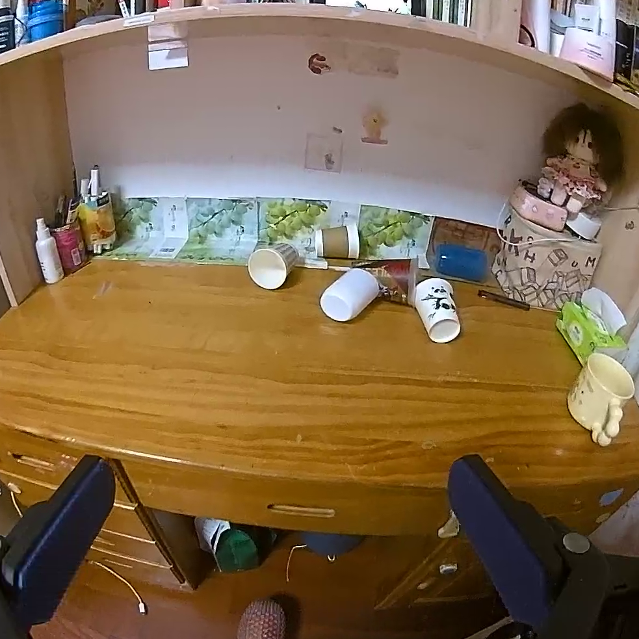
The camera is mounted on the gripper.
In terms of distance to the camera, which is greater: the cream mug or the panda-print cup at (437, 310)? The panda-print cup
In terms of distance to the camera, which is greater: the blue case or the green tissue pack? The blue case
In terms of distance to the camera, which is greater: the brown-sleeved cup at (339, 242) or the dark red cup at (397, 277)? The brown-sleeved cup
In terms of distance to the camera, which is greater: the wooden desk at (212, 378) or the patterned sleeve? The patterned sleeve
